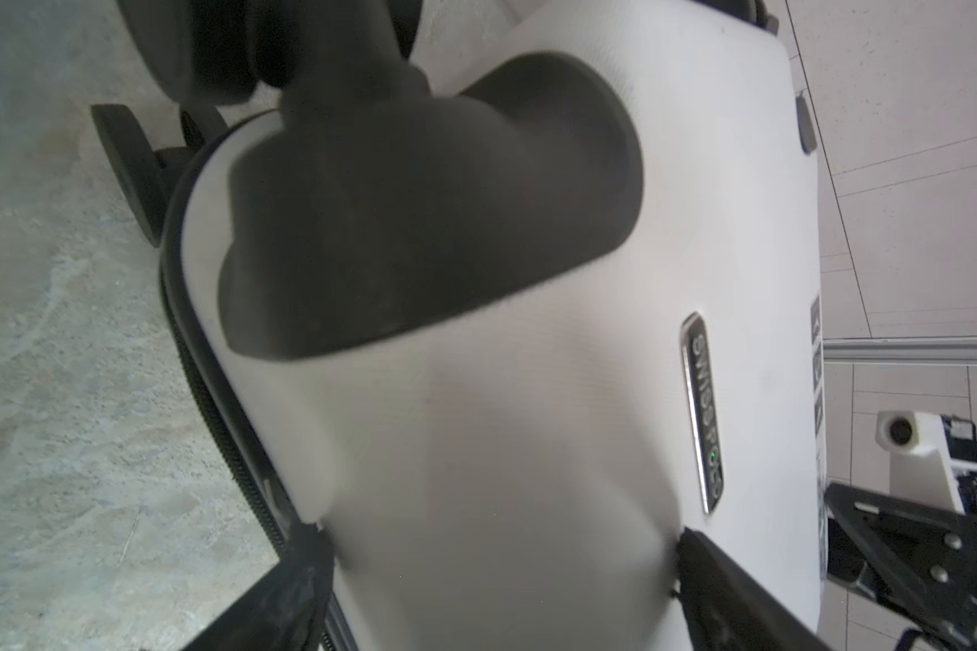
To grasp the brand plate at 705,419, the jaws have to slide right.
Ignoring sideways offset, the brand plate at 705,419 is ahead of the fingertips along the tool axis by 0.028 m.
